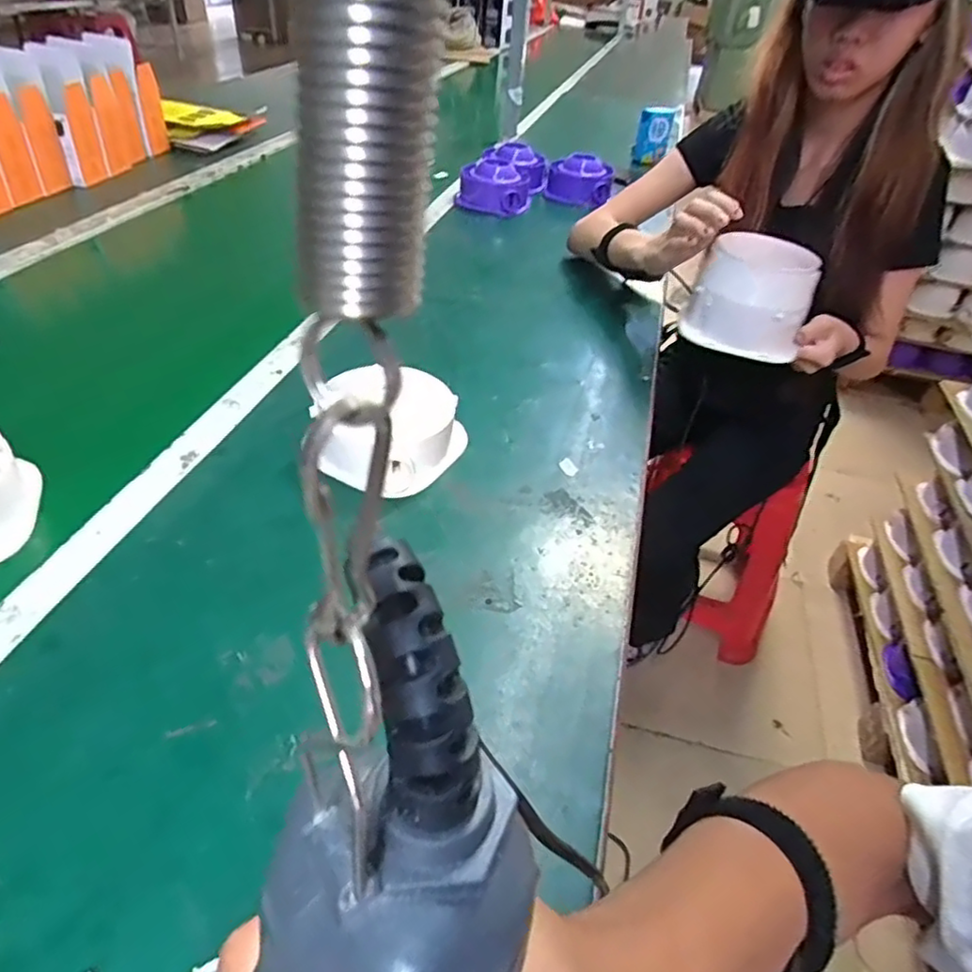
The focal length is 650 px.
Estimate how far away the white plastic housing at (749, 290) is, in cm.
76.4
